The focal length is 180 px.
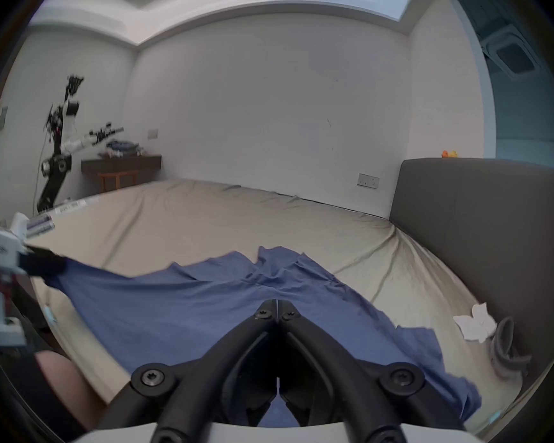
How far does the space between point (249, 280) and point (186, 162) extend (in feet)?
5.348

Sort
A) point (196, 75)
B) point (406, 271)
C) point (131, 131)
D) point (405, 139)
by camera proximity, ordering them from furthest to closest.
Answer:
1. point (131, 131)
2. point (196, 75)
3. point (405, 139)
4. point (406, 271)

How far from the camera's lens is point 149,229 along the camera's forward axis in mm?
554

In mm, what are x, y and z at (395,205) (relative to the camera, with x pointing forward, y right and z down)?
(1172, 890, -125)

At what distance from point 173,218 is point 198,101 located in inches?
55.19

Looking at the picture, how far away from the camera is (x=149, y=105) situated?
1512 mm

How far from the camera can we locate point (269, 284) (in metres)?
0.400

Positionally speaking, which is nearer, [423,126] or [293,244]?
[293,244]

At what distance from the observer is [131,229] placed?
0.522 meters

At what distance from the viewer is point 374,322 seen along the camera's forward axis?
1.002 feet

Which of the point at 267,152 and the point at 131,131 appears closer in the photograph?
the point at 267,152

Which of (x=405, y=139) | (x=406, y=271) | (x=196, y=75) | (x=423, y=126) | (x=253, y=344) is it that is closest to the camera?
(x=253, y=344)

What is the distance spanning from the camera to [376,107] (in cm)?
115.8

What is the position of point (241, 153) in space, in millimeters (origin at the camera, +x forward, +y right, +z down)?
(1478, -305, -586)

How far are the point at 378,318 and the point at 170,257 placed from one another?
529 millimetres

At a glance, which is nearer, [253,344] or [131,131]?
[253,344]

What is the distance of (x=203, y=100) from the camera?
1.405m

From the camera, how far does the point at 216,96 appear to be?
137.6 cm

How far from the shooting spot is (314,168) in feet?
4.590

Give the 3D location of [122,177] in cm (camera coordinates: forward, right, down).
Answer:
(124.7, -141.7, -41.6)

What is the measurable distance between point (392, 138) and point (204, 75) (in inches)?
72.44

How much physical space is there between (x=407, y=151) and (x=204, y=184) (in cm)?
175.9

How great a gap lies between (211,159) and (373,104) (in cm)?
150.5
